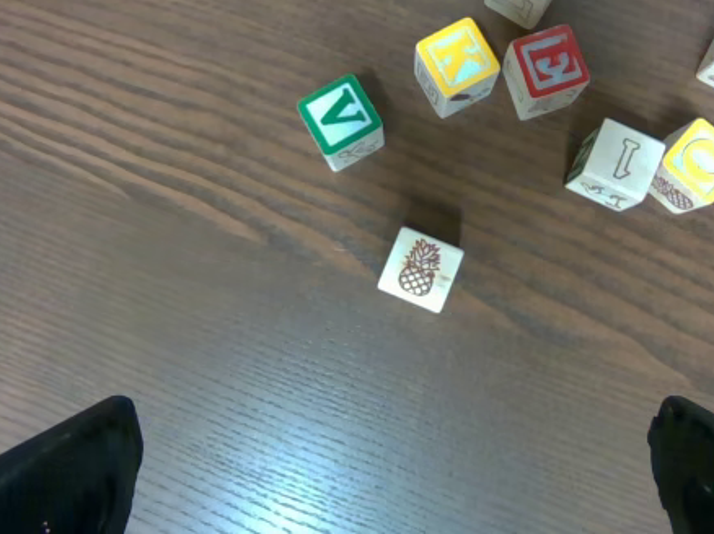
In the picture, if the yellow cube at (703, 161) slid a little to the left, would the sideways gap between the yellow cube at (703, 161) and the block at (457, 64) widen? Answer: no
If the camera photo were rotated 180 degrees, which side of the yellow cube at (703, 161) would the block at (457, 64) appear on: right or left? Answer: right
